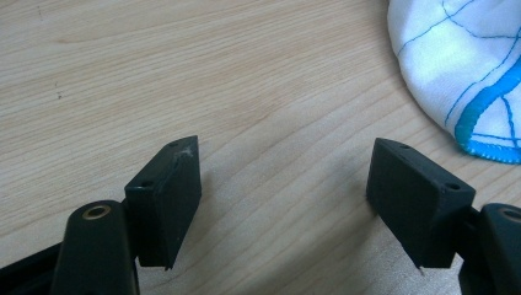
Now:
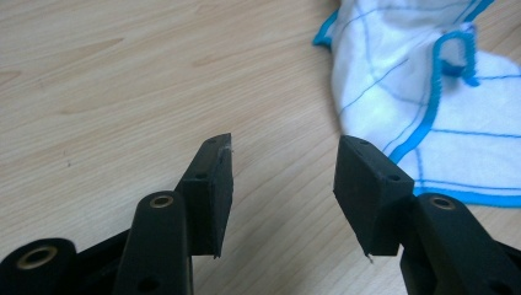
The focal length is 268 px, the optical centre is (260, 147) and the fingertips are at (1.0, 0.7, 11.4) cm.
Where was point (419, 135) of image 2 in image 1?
[515, 77]
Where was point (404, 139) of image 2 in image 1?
[493, 81]
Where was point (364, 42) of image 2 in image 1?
out of view
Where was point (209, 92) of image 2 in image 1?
[233, 26]
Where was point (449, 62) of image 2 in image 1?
out of view
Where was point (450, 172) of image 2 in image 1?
out of view
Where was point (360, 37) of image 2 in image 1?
out of view
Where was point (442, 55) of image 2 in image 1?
out of view
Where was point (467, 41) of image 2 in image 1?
out of view
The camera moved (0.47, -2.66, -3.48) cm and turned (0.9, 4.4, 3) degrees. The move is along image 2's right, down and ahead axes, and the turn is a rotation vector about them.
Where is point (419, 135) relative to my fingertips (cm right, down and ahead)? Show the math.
In image 1: (515, 77)
Lens distortion: small
Corrected for the turn = (515, 77) rotated by (-0.9, -4.4, -3) degrees = (474, 74)
Parallax in y = 74 - 135 = -61 px
Pixels from centre = 74 - 147 = -73 px
Depth = (focal length * move down - pixels from centre * move ahead) / parallax = (268 * (-2.66) - (-73) * (-3.48)) / (-61) = (-712.88 - 254.04) / (-61) = -966.92 / (-61) = 15.9 cm
Right of the camera = (x - centre x) * depth / focal length = (419 - 260) * 15.9 / 268 = 9.4 cm
Down from the camera = (y - centre y) * depth / focal length = (135 - 147) * 15.9 / 268 = -0.7 cm
Offset = (right, down, depth) - fingertips = (9.4, -0.7, 15.9) - (1.0, 0.7, 11.4) = (8.4, -1.4, 4.5) cm
Between the fingers? no
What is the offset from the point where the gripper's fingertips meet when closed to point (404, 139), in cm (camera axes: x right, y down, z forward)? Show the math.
In image 1: (493, 81)
Lens distortion: small
Corrected for the turn = (493, 81) rotated by (-0.9, -4.4, -3) degrees = (455, 78)
Parallax in y = 78 - 139 = -61 px
Pixels from centre = 78 - 147 = -69 px
Depth = (focal length * move down - pixels from centre * move ahead) / parallax = (268 * (-2.66) - (-69) * (-3.48)) / (-61) = (-712.88 - 240.12) / (-61) = -953 / (-61) = 15.6 cm
Right of the camera = (x - centre x) * depth / focal length = (404 - 260) * 15.6 / 268 = 8.4 cm
Down from the camera = (y - centre y) * depth / focal length = (139 - 147) * 15.6 / 268 = -0.5 cm
Offset = (right, down, depth) - fingertips = (8.4, -0.5, 15.6) - (1.0, 0.7, 11.4) = (7.4, -1.2, 4.2) cm
Between the fingers? no
